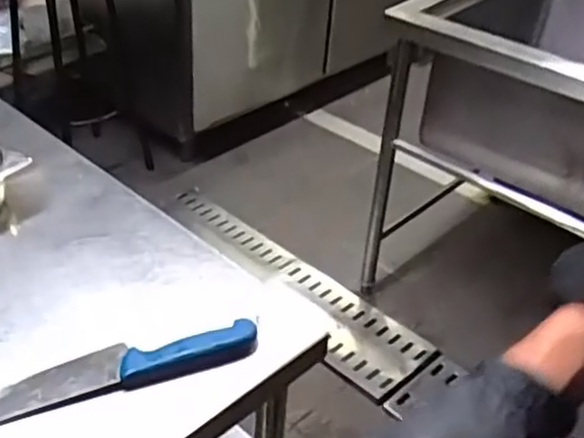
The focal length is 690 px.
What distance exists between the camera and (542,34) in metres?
1.82

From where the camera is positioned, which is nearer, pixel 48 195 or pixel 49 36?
pixel 48 195

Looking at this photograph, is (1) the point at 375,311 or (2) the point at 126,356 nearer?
(2) the point at 126,356

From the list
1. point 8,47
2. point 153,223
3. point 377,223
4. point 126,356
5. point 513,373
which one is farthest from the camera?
point 8,47

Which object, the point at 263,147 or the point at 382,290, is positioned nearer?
the point at 382,290

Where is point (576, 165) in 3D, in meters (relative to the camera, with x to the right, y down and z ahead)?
(0.521, -0.096, 1.348)

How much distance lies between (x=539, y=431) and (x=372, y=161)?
2281 millimetres

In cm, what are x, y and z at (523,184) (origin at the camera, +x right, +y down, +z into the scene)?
(50.7, -7.3, 159.5)

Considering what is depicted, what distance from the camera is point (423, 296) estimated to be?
1996mm

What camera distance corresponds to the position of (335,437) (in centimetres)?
160.3

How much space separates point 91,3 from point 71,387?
1.97 meters

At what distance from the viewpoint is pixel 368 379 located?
173.5 centimetres

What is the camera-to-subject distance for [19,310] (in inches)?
27.66

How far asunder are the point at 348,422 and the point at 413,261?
0.65 metres

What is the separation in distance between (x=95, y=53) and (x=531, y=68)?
1.68m

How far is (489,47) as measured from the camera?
144.0 cm

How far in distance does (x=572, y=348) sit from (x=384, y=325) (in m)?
1.55

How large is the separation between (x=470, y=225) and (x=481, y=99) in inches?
26.20

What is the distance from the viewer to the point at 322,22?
275.1cm

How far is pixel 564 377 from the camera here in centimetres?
36.5

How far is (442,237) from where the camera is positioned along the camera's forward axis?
223.0 cm

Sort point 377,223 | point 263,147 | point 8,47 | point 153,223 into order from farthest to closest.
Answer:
point 263,147
point 8,47
point 377,223
point 153,223

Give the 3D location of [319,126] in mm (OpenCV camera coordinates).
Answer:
(105, -381, 2917)
